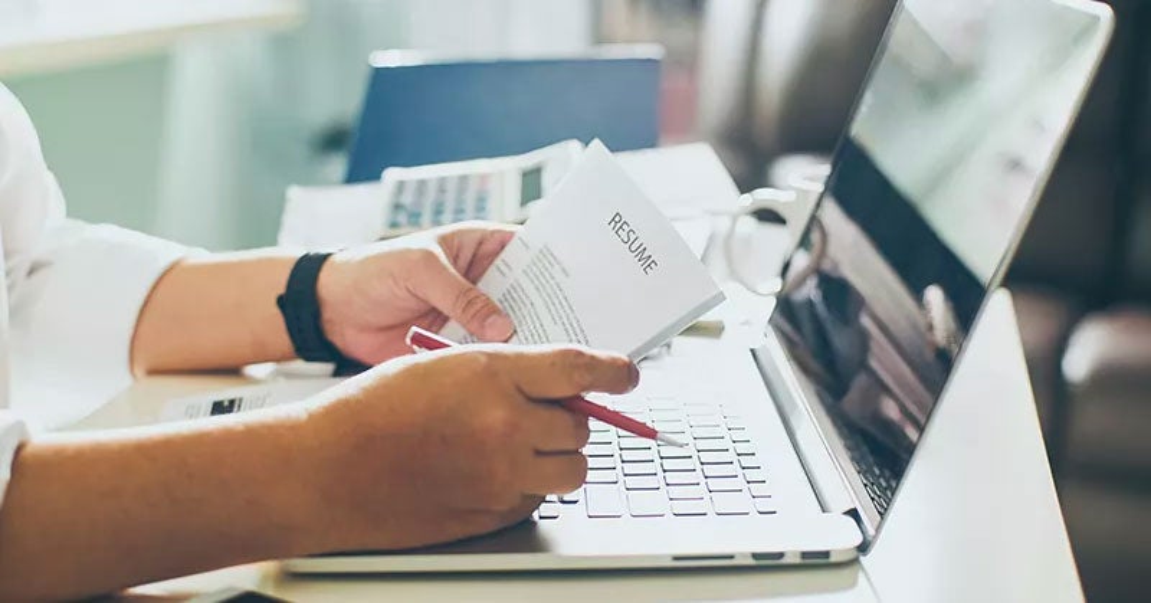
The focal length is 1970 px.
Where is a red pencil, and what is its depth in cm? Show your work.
Pixel: (571, 402)
Edges: (407, 333), (684, 445)
Apparent size = sqrt((684 - 407)^2 + (445 - 333)^2) = 299 px
Actual size: about 14.3 cm
Distance = focal length * actual size / apparent size = 1970 * 14.3 / 299 = 94.2 cm
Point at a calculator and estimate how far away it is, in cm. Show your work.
Pixel: (472, 189)
Edges: (383, 209), (581, 151)
Apparent size = sqrt((581 - 383)^2 + (209 - 151)^2) = 206 px
Actual size: about 14.8 cm
Distance = focal length * actual size / apparent size = 1970 * 14.8 / 206 = 141.5 cm
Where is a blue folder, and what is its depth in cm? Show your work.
Pixel: (501, 107)
Edges: (360, 121), (656, 92)
Apparent size = sqrt((656 - 360)^2 + (121 - 92)^2) = 297 px
Actual size: about 25.3 cm
Distance = focal length * actual size / apparent size = 1970 * 25.3 / 297 = 167.8 cm
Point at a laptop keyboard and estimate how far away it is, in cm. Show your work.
Pixel: (668, 468)
Edges: (547, 497), (760, 459)
Apparent size = sqrt((760 - 547)^2 + (497 - 459)^2) = 216 px
Actual size: about 11.1 cm
Distance = focal length * actual size / apparent size = 1970 * 11.1 / 216 = 101.2 cm
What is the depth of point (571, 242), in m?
1.04
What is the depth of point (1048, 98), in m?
0.95
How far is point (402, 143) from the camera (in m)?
1.68
